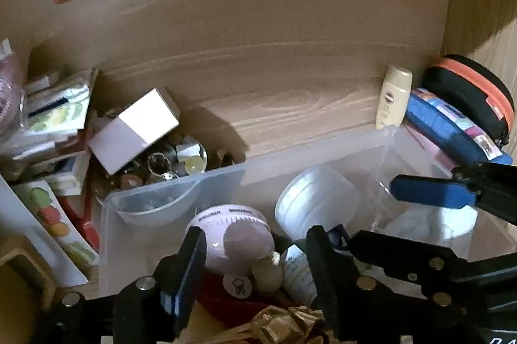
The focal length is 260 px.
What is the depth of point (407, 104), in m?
0.31
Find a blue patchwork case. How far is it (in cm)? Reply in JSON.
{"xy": [455, 130], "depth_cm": 25.8}
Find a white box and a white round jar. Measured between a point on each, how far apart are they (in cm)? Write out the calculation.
White box: at (137, 130), depth ≈ 18.3 cm
White round jar: at (318, 198), depth ≈ 18.3 cm
Difference across the image ≈ 14.2 cm
Depth difference = 18.3 - 18.3 = 0.0 cm
Distance = √(difference across the image² + depth difference²) = √(14.2² + 0.0²) = 14.2 cm
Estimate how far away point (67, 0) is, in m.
0.15
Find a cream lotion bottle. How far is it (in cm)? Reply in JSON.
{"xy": [395, 97], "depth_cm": 30.9}
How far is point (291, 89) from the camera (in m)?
0.30
